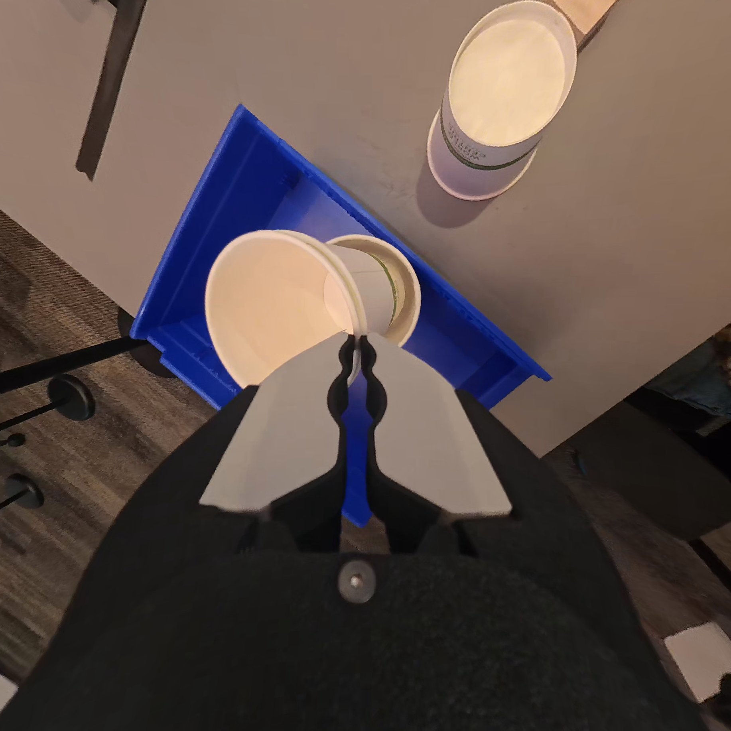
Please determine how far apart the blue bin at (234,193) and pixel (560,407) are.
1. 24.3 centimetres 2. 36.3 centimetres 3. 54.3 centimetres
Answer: 2
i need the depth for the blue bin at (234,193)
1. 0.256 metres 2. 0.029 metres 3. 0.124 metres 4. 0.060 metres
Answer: 1
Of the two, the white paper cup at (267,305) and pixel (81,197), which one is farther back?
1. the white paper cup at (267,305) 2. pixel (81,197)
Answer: 2
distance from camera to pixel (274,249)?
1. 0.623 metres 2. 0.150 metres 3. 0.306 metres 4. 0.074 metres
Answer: 2
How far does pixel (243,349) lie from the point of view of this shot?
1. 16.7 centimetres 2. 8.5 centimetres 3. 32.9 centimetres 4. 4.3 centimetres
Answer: 1
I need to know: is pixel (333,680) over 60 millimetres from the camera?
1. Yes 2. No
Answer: 2
